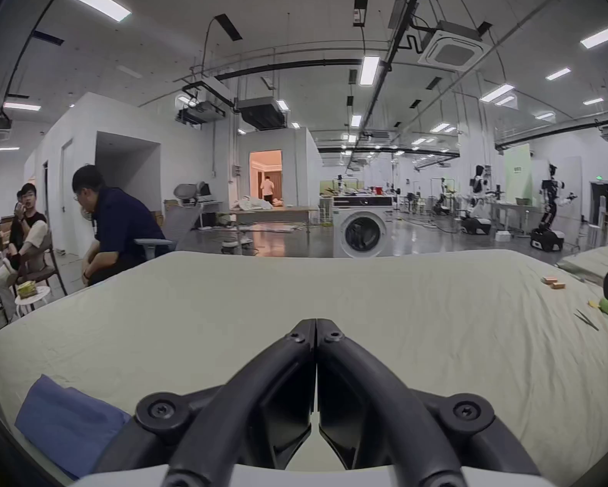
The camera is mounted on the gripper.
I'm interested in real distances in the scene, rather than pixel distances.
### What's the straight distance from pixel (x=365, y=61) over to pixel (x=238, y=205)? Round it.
3.6 meters

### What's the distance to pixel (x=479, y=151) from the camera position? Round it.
5.0 meters

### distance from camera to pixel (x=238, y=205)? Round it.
2.2 meters

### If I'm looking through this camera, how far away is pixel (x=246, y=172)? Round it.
7.0 meters

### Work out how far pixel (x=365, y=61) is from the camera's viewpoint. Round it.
3.0 meters

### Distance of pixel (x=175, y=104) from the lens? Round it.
5.4 meters

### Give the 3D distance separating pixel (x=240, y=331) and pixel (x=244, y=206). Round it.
1.8 meters

